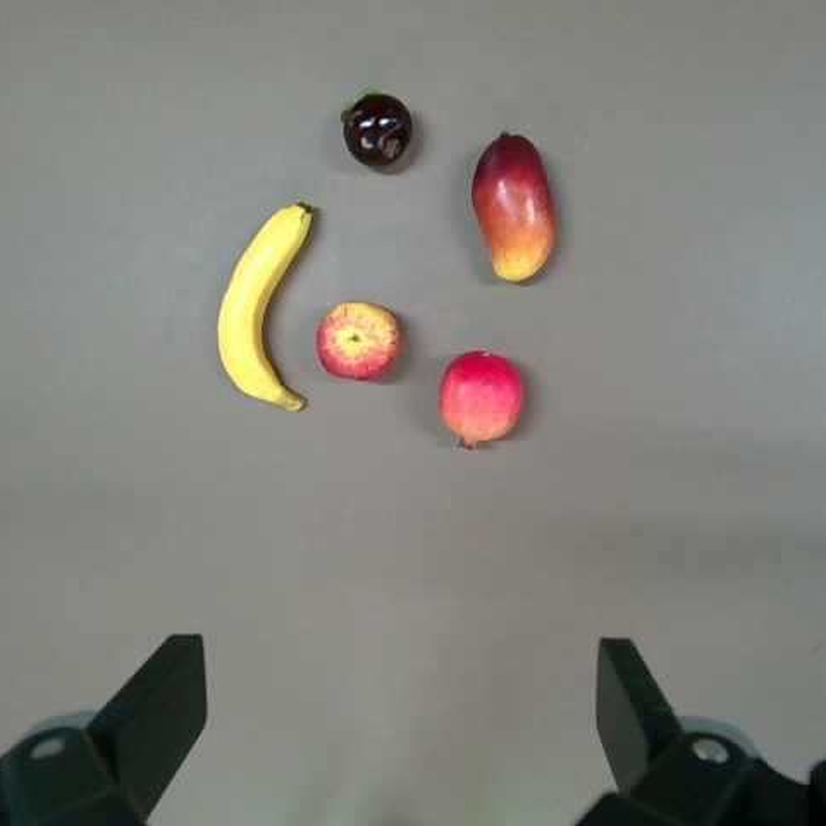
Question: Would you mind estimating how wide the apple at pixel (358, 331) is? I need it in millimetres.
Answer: 72 mm

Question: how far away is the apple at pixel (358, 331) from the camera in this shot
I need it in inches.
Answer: 22.6 in

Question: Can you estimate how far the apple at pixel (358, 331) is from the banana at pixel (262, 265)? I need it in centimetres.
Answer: 11.4 cm

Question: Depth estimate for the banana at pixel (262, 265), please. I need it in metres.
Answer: 0.603 m

